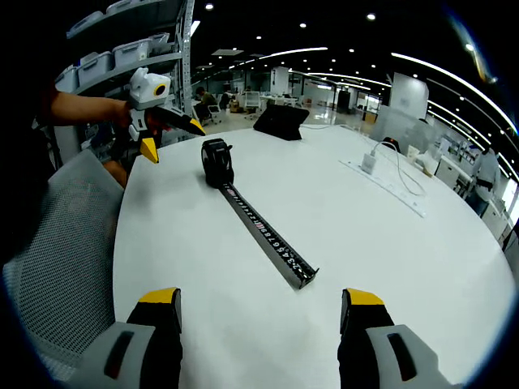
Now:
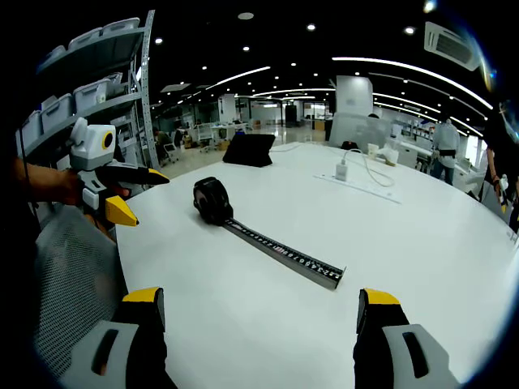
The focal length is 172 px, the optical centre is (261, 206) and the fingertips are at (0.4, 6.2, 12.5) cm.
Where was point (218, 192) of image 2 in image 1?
[220, 154]
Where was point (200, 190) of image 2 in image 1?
[205, 150]
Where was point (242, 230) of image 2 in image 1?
[234, 196]
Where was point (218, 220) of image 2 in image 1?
[216, 182]
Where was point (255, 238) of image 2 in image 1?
[243, 208]
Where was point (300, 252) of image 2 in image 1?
[279, 234]
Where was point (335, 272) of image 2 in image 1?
[306, 270]
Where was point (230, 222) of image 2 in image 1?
[227, 186]
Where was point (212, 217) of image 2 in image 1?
[211, 178]
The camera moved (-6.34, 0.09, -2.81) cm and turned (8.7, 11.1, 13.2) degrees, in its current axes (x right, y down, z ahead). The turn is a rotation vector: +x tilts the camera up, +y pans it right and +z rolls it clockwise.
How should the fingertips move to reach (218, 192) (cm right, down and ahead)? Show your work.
In image 1: (220, 154)
Lens distortion: small
Corrected for the turn = (220, 154) rotated by (-8.7, -11.1, -13.2) degrees = (176, 194)
Parallax in x = 176 - 218 = -42 px
Pixels from centre = 176 - 261 = -85 px
Depth = (focal length * move right - pixels from centre * move ahead) / parallax = (172 * (-6.34) - (-85) * (-2.81)) / (-42) = (-1090.48 - 238.85) / (-42) = -1329.33 / (-42) = 31.7 cm
Right of the camera: about -8.2 cm
Down from the camera: about -2.7 cm
Offset = (right, down, depth) - fingertips = (-8.2, -2.7, 31.7) - (0.4, 6.2, 12.5) = (-8.6, -8.9, 19.2) cm
Between the fingers? no
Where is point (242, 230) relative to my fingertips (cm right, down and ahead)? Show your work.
In image 1: (234, 196)
Lens distortion: small
Corrected for the turn = (234, 196) rotated by (-8.7, -11.1, -13.2) degrees = (200, 233)
Parallax in x = 200 - 242 = -42 px
Pixels from centre = 200 - 261 = -61 px
Depth = (focal length * move right - pixels from centre * move ahead) / parallax = (172 * (-6.34) - (-61) * (-2.81)) / (-42) = (-1090.48 - 171.41) / (-42) = -1261.89 / (-42) = 30.0 cm
Right of the camera: about -3.5 cm
Down from the camera: about 4.2 cm
Offset = (right, down, depth) - fingertips = (-3.5, 4.2, 30.0) - (0.4, 6.2, 12.5) = (-3.9, -2.0, 17.5) cm
Between the fingers? no
